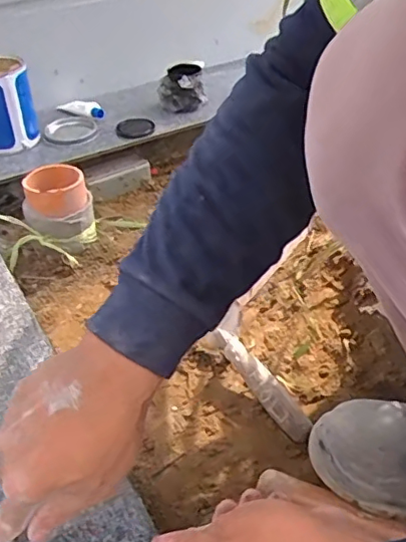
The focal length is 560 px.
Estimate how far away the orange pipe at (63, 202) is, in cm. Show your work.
Edge pixels: (69, 164), (69, 250)
Physical span ≈ 12.2 cm
Span in the image = 250 - 164 = 86 px
Depth = focal length * physical span / span in the image = 560 * 12.2 / 86 = 79.4 cm
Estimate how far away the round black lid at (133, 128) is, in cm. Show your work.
Edge pixels: (115, 131), (155, 125)
Physical span ≈ 6.8 cm
Span in the image = sqrt((155 - 115)^2 + (131 - 125)^2) = 40 px
Depth = focal length * physical span / span in the image = 560 * 6.8 / 40 = 95.2 cm
